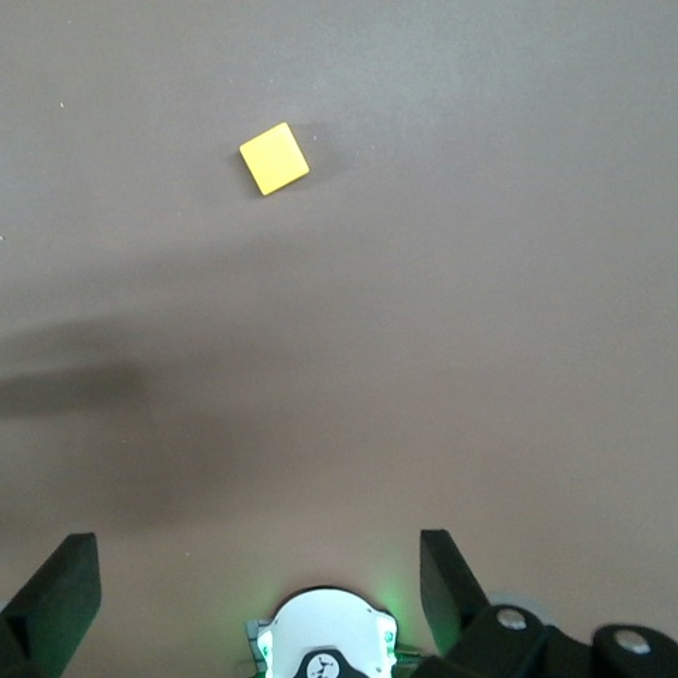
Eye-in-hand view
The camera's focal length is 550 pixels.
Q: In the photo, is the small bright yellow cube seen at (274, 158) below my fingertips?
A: No.
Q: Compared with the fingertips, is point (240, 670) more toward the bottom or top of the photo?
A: Point (240, 670) is closer to the bottom edge than the fingertips.
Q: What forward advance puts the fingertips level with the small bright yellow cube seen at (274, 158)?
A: Still 37 centimeters.
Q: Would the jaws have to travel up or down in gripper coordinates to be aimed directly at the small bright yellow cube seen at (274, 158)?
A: It's up.
